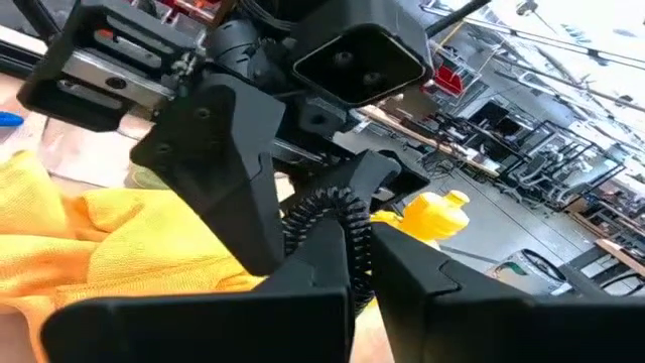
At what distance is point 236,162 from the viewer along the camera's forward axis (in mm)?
119

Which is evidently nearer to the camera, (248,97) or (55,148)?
(248,97)

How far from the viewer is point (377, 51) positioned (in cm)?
14.0

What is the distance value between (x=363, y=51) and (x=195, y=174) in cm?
8.4

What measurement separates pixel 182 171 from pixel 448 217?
0.757 feet

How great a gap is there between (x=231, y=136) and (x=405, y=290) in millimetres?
77

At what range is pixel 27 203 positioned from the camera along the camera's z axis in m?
0.24

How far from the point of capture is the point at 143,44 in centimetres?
12.2

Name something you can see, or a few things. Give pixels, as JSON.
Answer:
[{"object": "coiled ring", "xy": [325, 211]}]

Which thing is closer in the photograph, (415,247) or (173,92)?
(415,247)

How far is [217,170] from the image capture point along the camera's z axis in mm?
126

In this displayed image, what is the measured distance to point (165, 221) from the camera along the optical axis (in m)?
0.29

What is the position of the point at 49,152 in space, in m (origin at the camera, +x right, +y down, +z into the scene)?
(-0.249, -0.026, 0.306)

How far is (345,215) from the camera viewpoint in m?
0.10

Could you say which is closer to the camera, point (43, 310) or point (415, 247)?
point (415, 247)

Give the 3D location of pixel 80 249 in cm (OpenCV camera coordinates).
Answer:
(-18.0, 5.1, 24.9)

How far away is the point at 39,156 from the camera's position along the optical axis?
0.986 feet

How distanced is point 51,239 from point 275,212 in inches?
8.71
